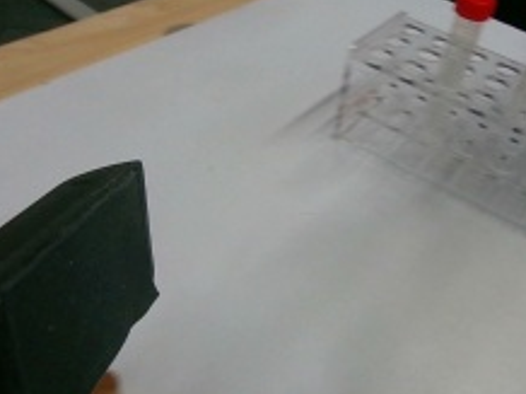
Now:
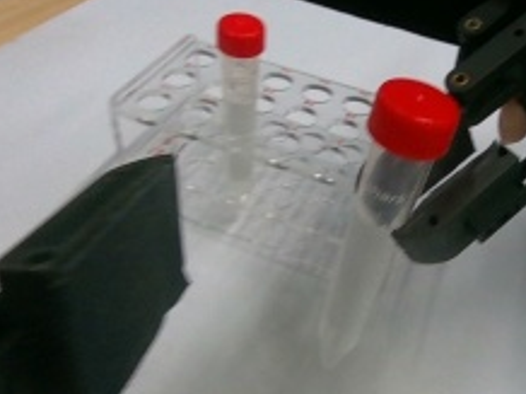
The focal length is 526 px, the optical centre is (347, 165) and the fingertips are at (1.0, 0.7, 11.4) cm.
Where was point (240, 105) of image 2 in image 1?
[456, 61]
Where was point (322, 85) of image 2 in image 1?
[511, 66]
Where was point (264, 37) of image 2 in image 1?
[492, 7]
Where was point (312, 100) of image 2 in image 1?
[504, 74]
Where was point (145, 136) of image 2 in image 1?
[368, 78]
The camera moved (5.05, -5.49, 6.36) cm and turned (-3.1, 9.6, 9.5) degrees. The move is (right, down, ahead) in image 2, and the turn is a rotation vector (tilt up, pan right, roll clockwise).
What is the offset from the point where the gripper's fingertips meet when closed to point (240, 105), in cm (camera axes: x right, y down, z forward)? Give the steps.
Same point in image 1: (456, 61)
Lens distortion: small
With the camera's turn undone = (456, 61) rotated by (3.1, -9.6, -9.5) degrees = (347, 24)
Parallax in x = 347 - 240 = 107 px
Pixels from centre = 347 - 347 = 0 px
Depth = (focal length · move right - pixels from centre · move ahead) / parallax = (526 · 5.05 - 0 · 6.36) / 107 = (2656.3 - 0) / 107 = 2656.3 / 107 = 24.8 cm
Right of the camera = (x - centre x) · depth / focal length = (240 - 347) · 24.8 / 526 = -5.0 cm
Down from the camera = (y - centre y) · depth / focal length = (105 - 165) · 24.8 / 526 = -2.8 cm
Offset = (right, down, depth) - fingertips = (-5.0, -2.8, 24.8) - (1.0, 0.7, 11.4) = (-6.0, -3.5, 13.4) cm
Between the fingers? no
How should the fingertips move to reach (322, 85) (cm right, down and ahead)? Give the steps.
Same point in image 1: (511, 66)
Lens distortion: small
With the camera's turn undone = (511, 66) rotated by (3.1, -9.6, -9.5) degrees = (400, 22)
Parallax in x = 400 - 322 = 78 px
Pixels from centre = 400 - 347 = 53 px
Depth = (focal length · move right - pixels from centre · move ahead) / parallax = (526 · 5.05 - 53 · 6.36) / 78 = (2656.3 - 337.08) / 78 = 2319.22 / 78 = 29.7 cm
Right of the camera = (x - centre x) · depth / focal length = (322 - 347) · 29.7 / 526 = -1.4 cm
Down from the camera = (y - centre y) · depth / focal length = (85 - 165) · 29.7 / 526 = -4.5 cm
Offset = (right, down, depth) - fingertips = (-1.4, -4.5, 29.7) - (1.0, 0.7, 11.4) = (-2.4, -5.2, 18.3) cm
Between the fingers? no
